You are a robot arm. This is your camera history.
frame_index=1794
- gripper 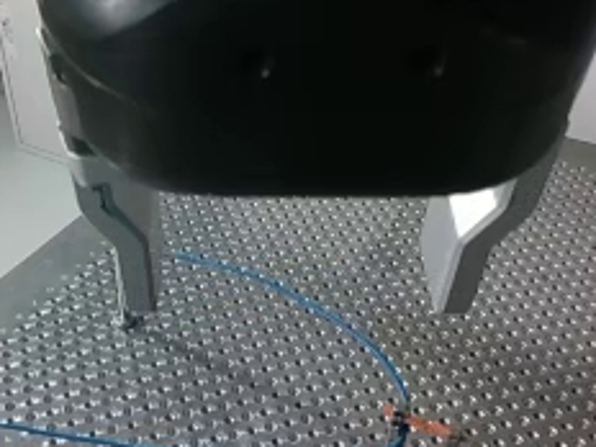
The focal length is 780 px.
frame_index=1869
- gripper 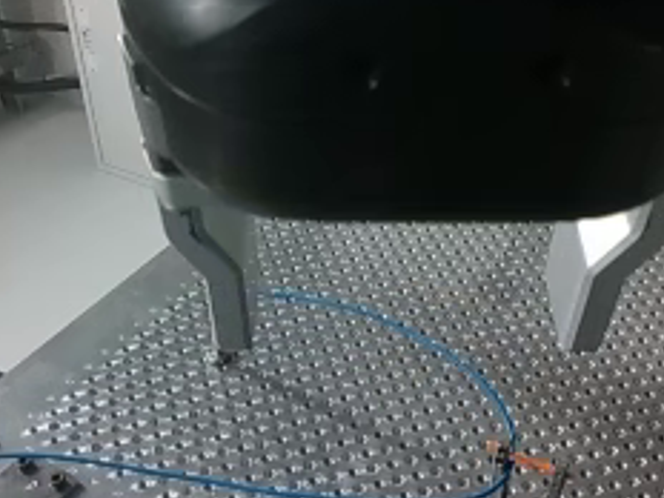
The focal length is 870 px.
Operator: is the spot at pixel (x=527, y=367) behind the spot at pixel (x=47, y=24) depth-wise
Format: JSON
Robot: {"answer": false}
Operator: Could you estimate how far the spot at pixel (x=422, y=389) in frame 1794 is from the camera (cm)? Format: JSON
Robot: {"answer_cm": 61.9}
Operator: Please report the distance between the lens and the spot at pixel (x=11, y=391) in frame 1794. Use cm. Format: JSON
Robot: {"answer_cm": 58.6}
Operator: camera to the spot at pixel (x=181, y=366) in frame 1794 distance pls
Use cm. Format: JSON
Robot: {"answer_cm": 62.1}
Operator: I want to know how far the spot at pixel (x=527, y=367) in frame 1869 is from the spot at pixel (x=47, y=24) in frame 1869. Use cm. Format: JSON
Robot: {"answer_cm": 199.0}
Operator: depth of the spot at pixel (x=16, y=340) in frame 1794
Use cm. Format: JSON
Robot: {"answer_cm": 63.0}
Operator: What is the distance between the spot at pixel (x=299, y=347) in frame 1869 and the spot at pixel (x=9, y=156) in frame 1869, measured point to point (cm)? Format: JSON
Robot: {"answer_cm": 181.2}
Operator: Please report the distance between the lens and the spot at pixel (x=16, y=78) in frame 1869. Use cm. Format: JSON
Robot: {"answer_cm": 242.6}
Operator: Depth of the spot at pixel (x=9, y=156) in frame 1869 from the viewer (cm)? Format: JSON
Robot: {"answer_cm": 229.5}
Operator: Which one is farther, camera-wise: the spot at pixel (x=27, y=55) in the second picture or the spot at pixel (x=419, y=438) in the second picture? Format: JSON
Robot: {"answer": "spot at pixel (x=27, y=55) in the second picture"}
